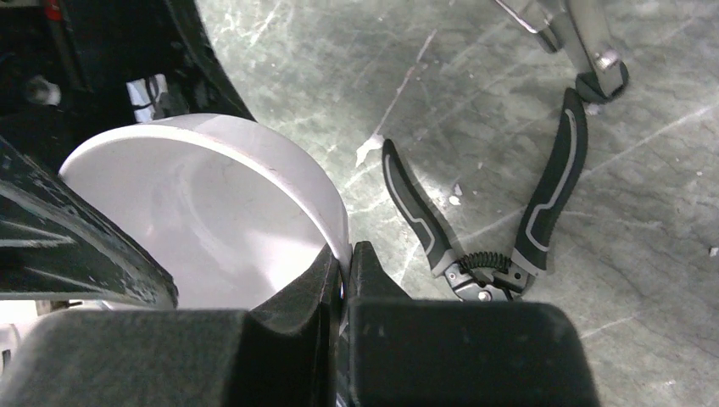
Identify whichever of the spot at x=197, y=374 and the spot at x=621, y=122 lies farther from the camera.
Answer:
the spot at x=621, y=122
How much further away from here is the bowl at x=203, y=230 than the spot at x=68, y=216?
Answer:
5.3 centimeters
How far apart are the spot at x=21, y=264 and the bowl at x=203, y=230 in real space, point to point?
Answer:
6.2 centimeters
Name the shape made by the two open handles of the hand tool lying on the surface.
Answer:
A V shape
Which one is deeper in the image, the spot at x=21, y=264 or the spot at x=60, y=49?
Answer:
the spot at x=60, y=49
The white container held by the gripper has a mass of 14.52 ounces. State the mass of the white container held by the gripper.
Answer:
The white container has a mass of 14.52 ounces.
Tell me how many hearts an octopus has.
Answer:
An octopus has three hearts.
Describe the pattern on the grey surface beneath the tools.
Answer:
It has a mottled, marble-like pattern with pale streaks running across it.
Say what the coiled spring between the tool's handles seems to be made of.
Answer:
Metal
